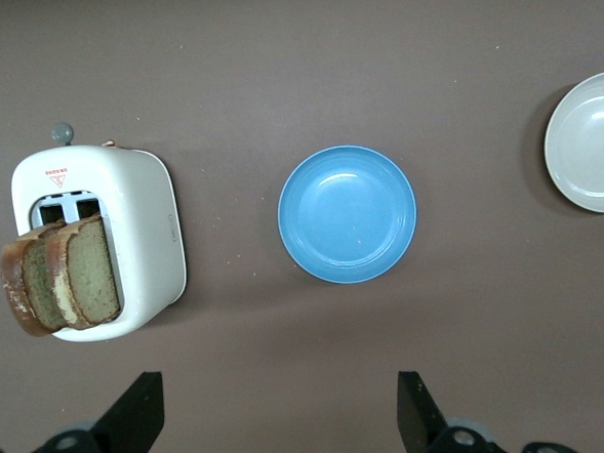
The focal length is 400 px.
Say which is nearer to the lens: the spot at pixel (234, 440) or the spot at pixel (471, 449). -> the spot at pixel (471, 449)
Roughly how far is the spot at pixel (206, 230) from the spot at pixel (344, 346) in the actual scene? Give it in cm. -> 27.7 cm
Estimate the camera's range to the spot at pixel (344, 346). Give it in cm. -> 61.5 cm
